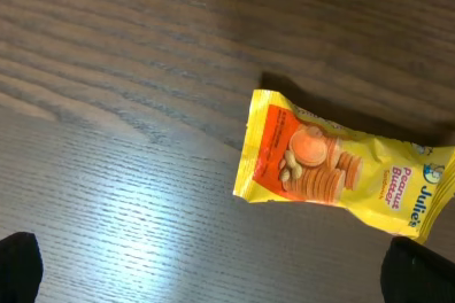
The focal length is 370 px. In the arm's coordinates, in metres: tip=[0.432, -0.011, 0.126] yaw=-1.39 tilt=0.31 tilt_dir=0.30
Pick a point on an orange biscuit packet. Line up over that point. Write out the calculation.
Orange biscuit packet: at (349, 170)
Where the gripper would land: (214, 144)
Gap right in the image ≈ 0.072 m
Gap up in the image ≈ -0.006 m
Image right, in the arm's axes = (cos(yaw), sin(yaw)) = (cos(-1.39), sin(-1.39)) = (0.180, -0.984)
Image up, in the arm's axes = (-sin(yaw), cos(yaw)) = (0.984, 0.180)
Move = gap right * image right + gap up * image up = 0.072 * (0.180, -0.984) + (-0.006) * (0.984, 0.180) = (0.007, -0.072) m
New position = tip + move = (0.432, -0.011) + (0.007, -0.072) = (0.439, -0.083) m
Length of the move = sqrt(0.007^2 + (-0.072)^2) = 0.072 m
Lined up before moving (within 0.02 m)? 0.072 >= 0.02, so no
